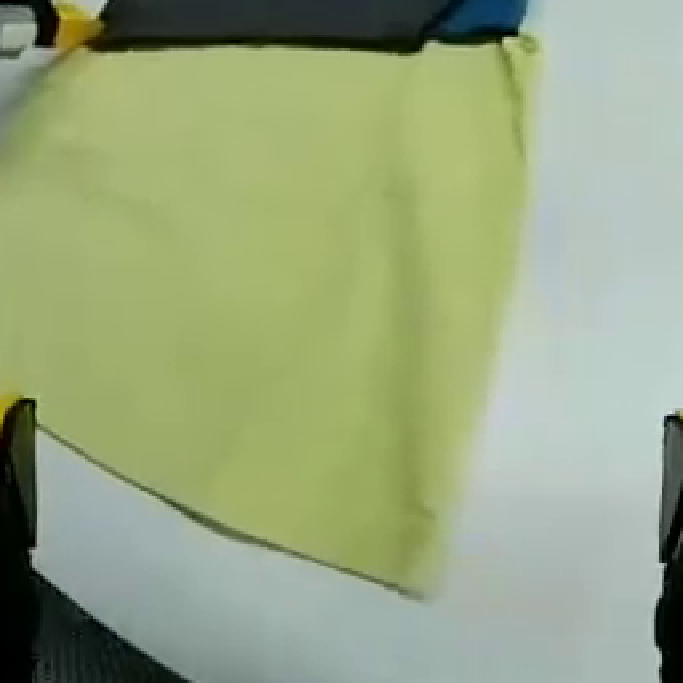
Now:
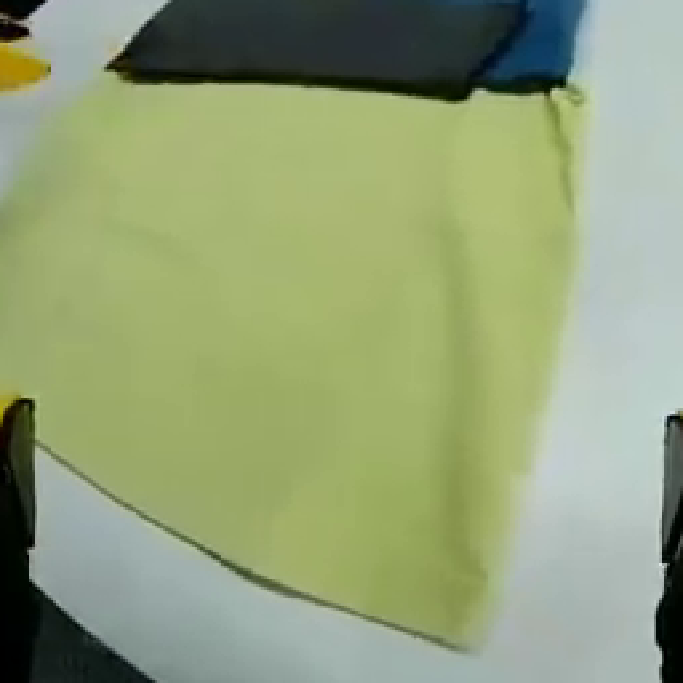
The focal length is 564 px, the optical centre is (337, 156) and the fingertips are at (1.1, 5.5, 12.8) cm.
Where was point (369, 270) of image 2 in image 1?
[323, 221]
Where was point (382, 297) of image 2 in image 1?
[336, 246]
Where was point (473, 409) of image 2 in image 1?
[423, 353]
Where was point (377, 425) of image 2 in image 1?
[328, 371]
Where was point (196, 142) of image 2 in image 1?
[161, 105]
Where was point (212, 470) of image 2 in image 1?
[171, 422]
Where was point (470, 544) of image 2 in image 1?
[420, 490]
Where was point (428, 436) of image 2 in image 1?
[379, 382]
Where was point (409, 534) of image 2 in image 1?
[359, 480]
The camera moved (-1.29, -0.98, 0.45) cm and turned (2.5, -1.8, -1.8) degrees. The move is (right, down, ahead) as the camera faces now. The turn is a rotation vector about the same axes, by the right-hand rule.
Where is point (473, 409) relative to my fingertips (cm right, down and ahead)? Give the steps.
Match in image 1: (423, 353)
Lens distortion: too large to triangulate
Depth by eye ≈ 16.9 cm
Right of the camera ≈ 4.5 cm
Down from the camera ≈ 8.3 cm
Offset = (right, down, depth) − fingertips = (4.5, 8.3, 16.9) − (1.1, 5.5, 12.8) = (3.4, 2.8, 4.1) cm
Between the fingers? no
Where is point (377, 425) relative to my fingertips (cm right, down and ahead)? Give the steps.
Match in image 1: (328, 371)
Lens distortion: too large to triangulate
Depth by eye ≈ 17.4 cm
Right of the camera ≈ 1.3 cm
Down from the camera ≈ 9.0 cm
Offset = (right, down, depth) − fingertips = (1.3, 9.0, 17.4) − (1.1, 5.5, 12.8) = (0.2, 3.5, 4.6) cm
Between the fingers? no
